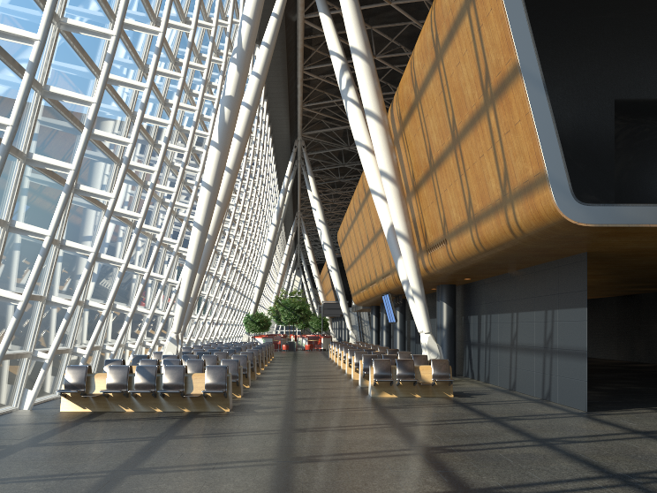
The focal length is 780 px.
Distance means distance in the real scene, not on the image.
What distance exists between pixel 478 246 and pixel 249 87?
477 inches

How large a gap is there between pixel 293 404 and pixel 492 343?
804 centimetres

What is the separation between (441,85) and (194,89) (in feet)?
35.9

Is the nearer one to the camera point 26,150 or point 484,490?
point 484,490

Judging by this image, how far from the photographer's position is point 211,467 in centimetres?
858

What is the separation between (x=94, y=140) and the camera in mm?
15739

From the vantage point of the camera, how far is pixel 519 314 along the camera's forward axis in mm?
19412

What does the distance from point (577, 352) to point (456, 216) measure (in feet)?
12.9

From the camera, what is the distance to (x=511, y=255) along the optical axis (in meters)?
15.9

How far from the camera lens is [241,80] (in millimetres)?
21560

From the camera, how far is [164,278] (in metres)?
23.0

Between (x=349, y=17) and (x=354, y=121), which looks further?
(x=354, y=121)

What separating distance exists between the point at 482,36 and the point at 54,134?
24.2ft

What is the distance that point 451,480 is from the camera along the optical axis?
8015 mm

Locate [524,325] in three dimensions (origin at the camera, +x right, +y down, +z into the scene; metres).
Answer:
(4.72, 1.93, 19.02)

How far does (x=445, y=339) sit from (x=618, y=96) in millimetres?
10461

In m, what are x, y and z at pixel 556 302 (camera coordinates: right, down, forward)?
(4.81, 1.20, 16.70)

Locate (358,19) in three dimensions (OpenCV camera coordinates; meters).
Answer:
(0.78, -5.97, 21.50)

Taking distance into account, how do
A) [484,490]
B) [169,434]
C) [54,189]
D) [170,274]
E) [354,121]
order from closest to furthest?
[484,490], [169,434], [54,189], [354,121], [170,274]

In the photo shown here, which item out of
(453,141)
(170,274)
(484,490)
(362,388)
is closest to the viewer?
(484,490)

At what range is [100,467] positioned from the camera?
852cm

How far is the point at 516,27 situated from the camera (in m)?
11.7

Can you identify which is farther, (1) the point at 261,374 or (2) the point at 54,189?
(1) the point at 261,374
